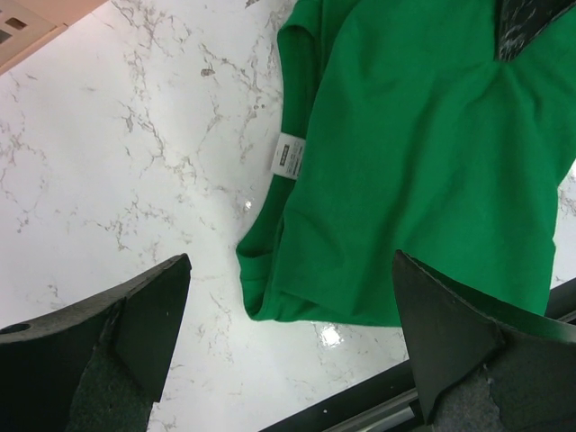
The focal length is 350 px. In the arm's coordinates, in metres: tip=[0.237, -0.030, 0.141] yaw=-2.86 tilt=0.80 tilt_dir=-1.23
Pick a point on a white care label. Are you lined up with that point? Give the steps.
White care label: pixel (286, 162)
Where the gripper would land if lowered vertically: (299, 232)
Error right in the picture ~ -0.010 m
Error up in the picture ~ 0.051 m
Picture right, in the arm's axes = (cos(yaw), sin(yaw)) = (cos(-2.86), sin(-2.86)) = (-0.961, -0.278)
Picture up, in the arm's axes = (-sin(yaw), cos(yaw)) = (0.278, -0.961)
Move = error right * picture right + error up * picture up = -0.010 * (-0.961, -0.278) + 0.051 * (0.278, -0.961) = (0.024, -0.046) m
Target = tip + move = (0.237, -0.030) + (0.024, -0.046) = (0.261, -0.076) m
Length of the move = sqrt(0.024**2 + (-0.046)**2) = 0.052 m
Lined up (within 0.02 m)? 0.052 >= 0.02, so no
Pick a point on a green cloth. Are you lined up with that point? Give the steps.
Green cloth: pixel (441, 152)
Where the gripper would land if lowered vertically: (299, 232)
Error right in the picture ~ 0.102 m
Error up in the picture ~ 0.056 m
Picture right, in the arm's axes = (cos(yaw), sin(yaw)) = (cos(-2.86), sin(-2.86)) = (-0.961, -0.278)
Picture up, in the arm's axes = (-sin(yaw), cos(yaw)) = (0.278, -0.961)
Move = error right * picture right + error up * picture up = 0.102 * (-0.961, -0.278) + 0.056 * (0.278, -0.961) = (-0.082, -0.082) m
Target = tip + move = (0.237, -0.030) + (-0.082, -0.082) = (0.155, -0.112) m
Length of the move = sqrt((-0.082)**2 + (-0.082)**2) = 0.116 m
Lined up (within 0.02 m)? 0.116 >= 0.02, so no
